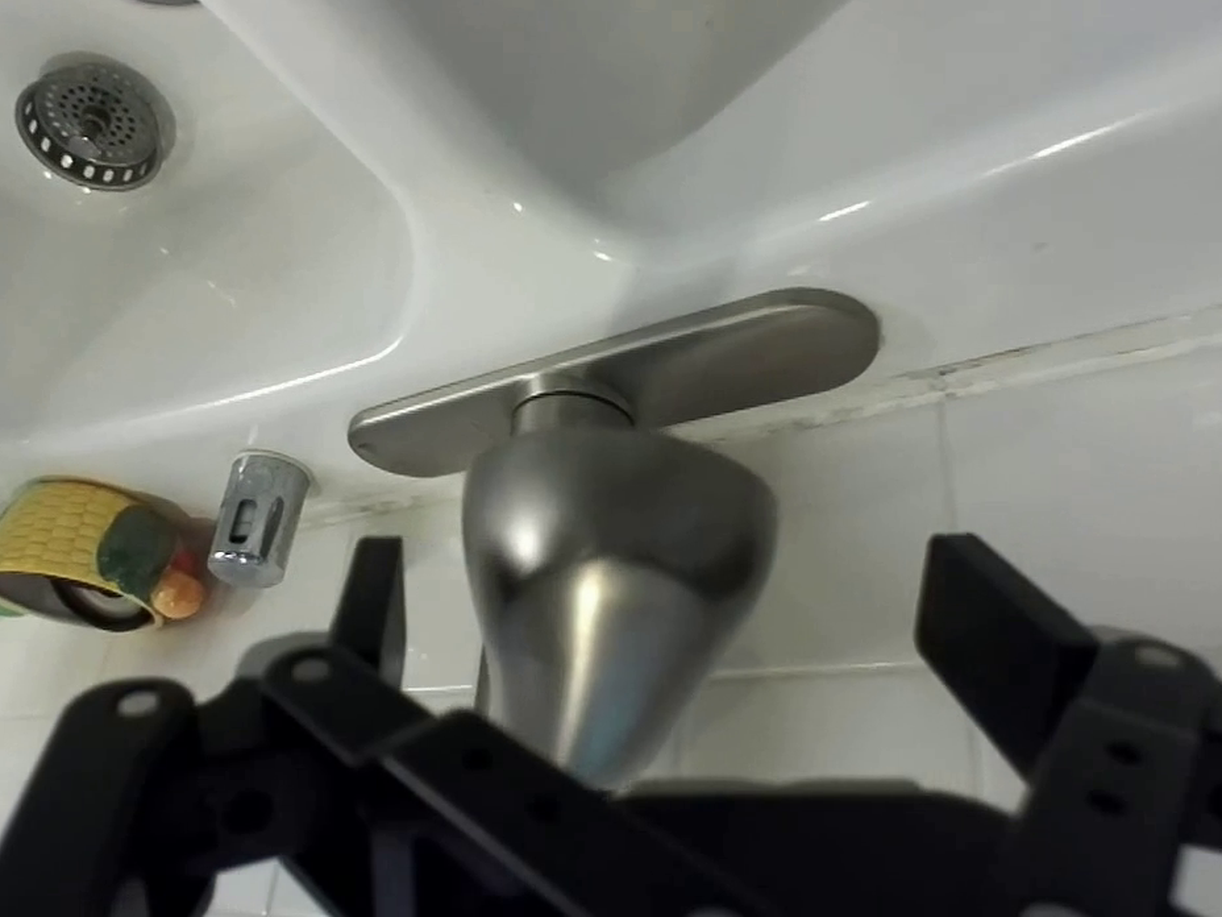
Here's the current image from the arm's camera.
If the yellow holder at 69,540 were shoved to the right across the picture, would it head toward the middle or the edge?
the middle
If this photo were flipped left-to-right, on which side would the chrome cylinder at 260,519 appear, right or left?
right
